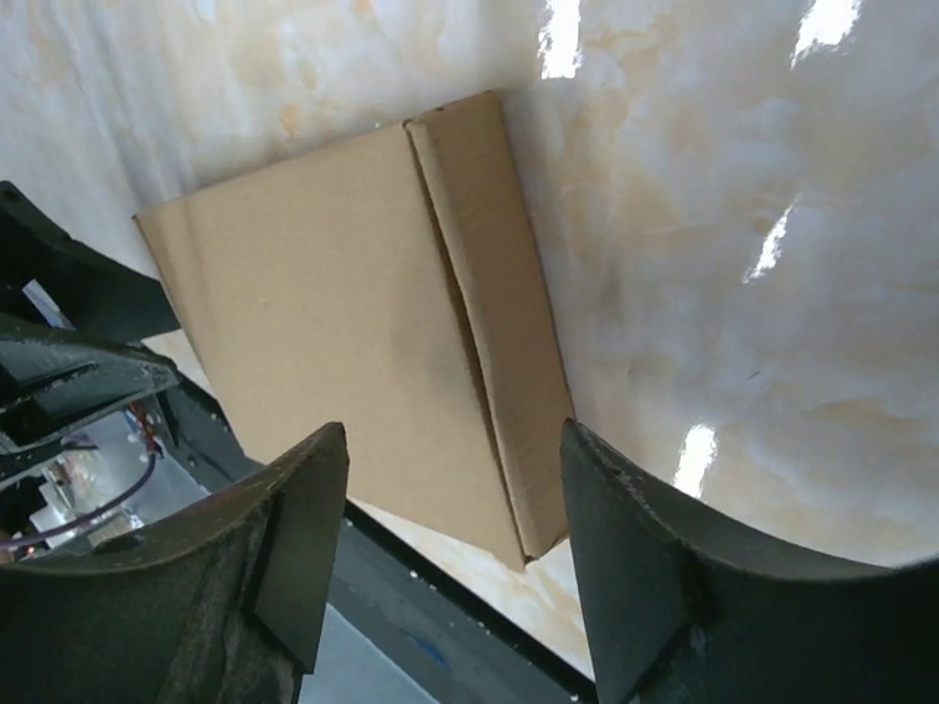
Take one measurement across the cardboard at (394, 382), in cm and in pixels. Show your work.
Physical size ≈ 12.8 cm
Endpoints: (315, 152), (447, 533)
Size in the image = √((447 - 315)² + (533 - 152)²) = 403 px
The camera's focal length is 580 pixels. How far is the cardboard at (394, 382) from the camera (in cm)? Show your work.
Depth = focal length · physical size / size in the image = 580 · 12.8 / 403 = 18.4 cm
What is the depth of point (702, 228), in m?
0.13
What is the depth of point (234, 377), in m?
0.27
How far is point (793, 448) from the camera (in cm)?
14.0
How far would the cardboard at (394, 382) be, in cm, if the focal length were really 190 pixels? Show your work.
Depth = focal length · physical size / size in the image = 190 · 12.8 / 403 = 6.0 cm
